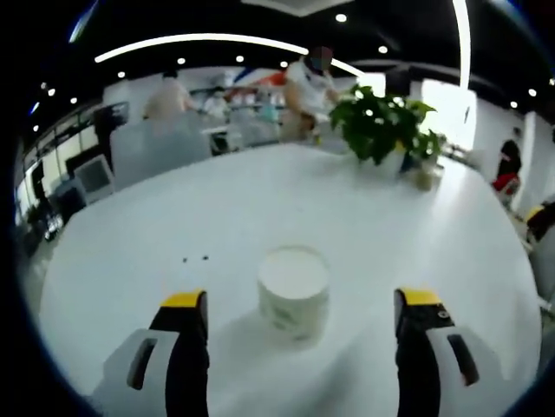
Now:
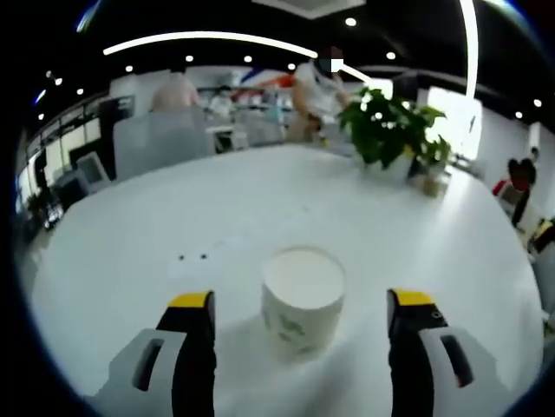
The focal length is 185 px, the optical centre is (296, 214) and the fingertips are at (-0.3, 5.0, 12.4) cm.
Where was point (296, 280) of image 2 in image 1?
[285, 275]
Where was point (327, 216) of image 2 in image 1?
[321, 215]
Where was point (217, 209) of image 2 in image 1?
[215, 212]
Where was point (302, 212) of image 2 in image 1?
[297, 211]
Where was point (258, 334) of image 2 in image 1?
[257, 328]
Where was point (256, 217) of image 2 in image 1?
[252, 218]
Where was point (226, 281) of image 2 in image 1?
[225, 281]
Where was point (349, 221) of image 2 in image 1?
[343, 218]
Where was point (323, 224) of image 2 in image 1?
[317, 222]
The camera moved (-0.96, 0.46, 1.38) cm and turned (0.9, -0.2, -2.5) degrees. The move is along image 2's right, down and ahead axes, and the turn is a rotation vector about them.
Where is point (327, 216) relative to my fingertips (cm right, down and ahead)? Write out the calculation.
In image 1: (321, 215)
Lens distortion: small
Without the rotation = (321, 215) rotated by (-0.9, 0.2, 2.5) degrees = (322, 219)
Disparity in x = 322 - 327 = -5 px, too small to triangulate
Depth ≈ 33.6 cm
Right of the camera = (x - centre x) · depth / focal length = (327 - 296) · 33.6 / 185 = 5.6 cm
Down from the camera = (y - centre y) · depth / focal length = (216 - 214) · 33.6 / 185 = 0.4 cm
Offset = (right, down, depth) - fingertips = (5.6, 0.4, 33.6) - (-0.3, 5.0, 12.4) = (5.9, -4.6, 21.2) cm
Would closing now pinch that exact spot? no
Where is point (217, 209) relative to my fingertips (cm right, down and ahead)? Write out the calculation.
In image 1: (215, 212)
Lens distortion: small
Without the rotation = (215, 212) rotated by (-0.9, 0.2, 2.5) degrees = (216, 211)
Disparity in y = 211 - 209 = 2 px, too small to triangulate
Depth ≈ 33.5 cm
Right of the camera ≈ -15.4 cm
Down from the camera ≈ -0.8 cm
Offset = (right, down, depth) - fingertips = (-15.4, -0.8, 33.5) - (-0.3, 5.0, 12.4) = (-15.1, -5.8, 21.1) cm
Would closing now pinch that exact spot? no
